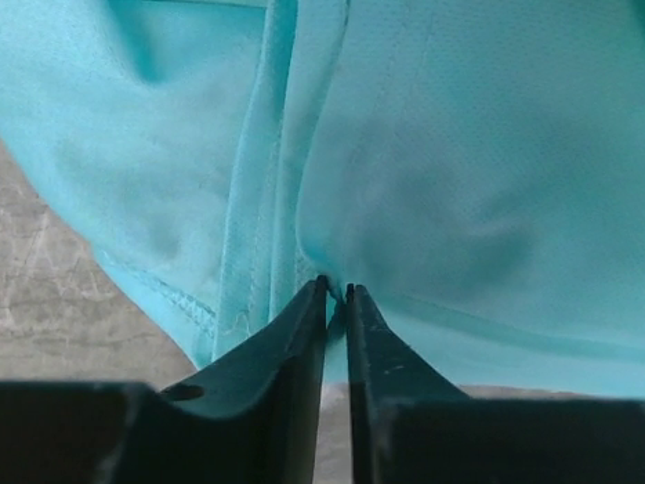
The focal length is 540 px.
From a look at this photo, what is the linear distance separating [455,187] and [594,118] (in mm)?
37

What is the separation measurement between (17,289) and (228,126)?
3.39 inches

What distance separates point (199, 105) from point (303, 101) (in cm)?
2.3

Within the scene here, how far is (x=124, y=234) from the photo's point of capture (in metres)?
0.14

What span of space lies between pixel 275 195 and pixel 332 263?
25 mm

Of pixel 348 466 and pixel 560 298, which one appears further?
pixel 348 466

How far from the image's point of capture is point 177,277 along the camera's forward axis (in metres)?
0.15

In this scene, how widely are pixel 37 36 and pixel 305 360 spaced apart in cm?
7.7

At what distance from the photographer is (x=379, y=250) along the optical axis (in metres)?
0.15

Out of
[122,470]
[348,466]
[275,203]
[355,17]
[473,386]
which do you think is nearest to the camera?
[122,470]

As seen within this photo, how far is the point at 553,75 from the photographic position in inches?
4.60

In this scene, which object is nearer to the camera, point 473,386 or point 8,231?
point 8,231

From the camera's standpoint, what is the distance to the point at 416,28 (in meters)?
0.11

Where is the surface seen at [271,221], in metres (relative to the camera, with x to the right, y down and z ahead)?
(-0.013, -0.005, 0.140)

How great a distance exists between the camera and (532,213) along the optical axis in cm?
13.9

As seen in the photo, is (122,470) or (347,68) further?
(347,68)

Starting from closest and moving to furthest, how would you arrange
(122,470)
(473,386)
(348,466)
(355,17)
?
(122,470), (355,17), (473,386), (348,466)

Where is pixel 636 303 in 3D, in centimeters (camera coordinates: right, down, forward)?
(9.4, 1.9, 15.7)

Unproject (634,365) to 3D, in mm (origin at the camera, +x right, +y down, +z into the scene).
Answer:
(104, 41, 173)

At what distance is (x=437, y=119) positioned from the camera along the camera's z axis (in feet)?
0.40

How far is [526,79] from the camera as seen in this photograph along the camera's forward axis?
11.7 centimetres

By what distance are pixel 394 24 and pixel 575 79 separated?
44 millimetres

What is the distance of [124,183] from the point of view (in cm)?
12.9
